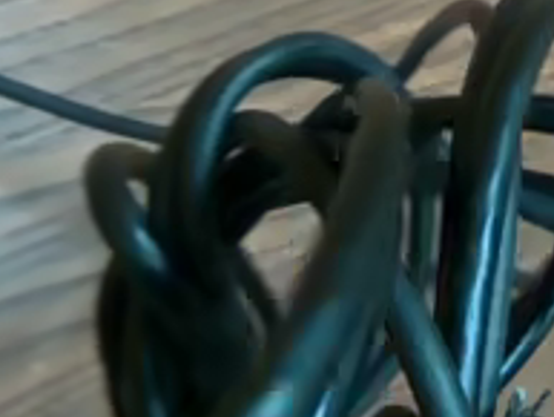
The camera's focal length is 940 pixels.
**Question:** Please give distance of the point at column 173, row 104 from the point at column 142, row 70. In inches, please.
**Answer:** 0.5in

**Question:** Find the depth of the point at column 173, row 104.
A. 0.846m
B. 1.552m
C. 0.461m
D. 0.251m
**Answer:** D

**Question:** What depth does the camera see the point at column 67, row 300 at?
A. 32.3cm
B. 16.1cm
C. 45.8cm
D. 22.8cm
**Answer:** D

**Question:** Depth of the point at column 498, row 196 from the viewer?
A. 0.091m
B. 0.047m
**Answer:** A

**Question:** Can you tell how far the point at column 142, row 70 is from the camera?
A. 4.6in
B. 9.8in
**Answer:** B

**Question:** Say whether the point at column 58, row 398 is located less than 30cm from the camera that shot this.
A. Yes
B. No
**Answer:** A

